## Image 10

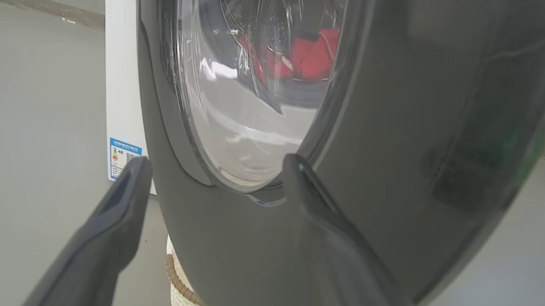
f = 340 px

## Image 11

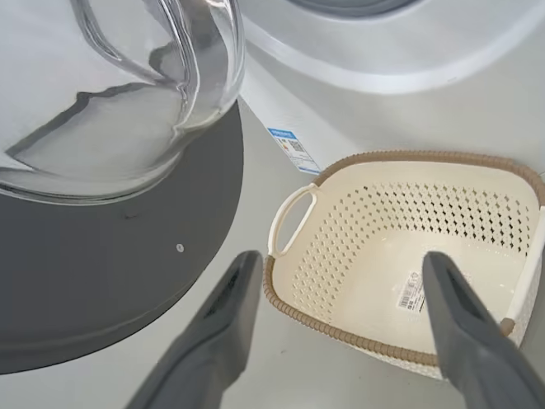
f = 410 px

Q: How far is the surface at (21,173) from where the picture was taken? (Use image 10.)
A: 62.1 cm.
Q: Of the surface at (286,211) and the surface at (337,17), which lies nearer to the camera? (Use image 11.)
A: The surface at (337,17).
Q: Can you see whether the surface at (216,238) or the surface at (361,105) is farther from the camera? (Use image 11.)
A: The surface at (361,105).
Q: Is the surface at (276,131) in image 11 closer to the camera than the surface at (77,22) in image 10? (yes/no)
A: Yes.
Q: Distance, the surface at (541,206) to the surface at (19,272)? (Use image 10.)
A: 124.9 cm.
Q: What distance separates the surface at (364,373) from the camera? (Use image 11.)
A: 47.0 cm.
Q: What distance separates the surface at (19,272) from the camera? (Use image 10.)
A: 49.5 cm.
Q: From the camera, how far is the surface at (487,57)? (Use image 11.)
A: 30.2 cm.
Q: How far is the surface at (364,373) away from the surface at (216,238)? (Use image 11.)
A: 24.4 cm.
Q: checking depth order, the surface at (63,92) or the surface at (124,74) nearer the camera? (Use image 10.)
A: The surface at (124,74).
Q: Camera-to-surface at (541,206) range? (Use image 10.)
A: 104.0 cm.
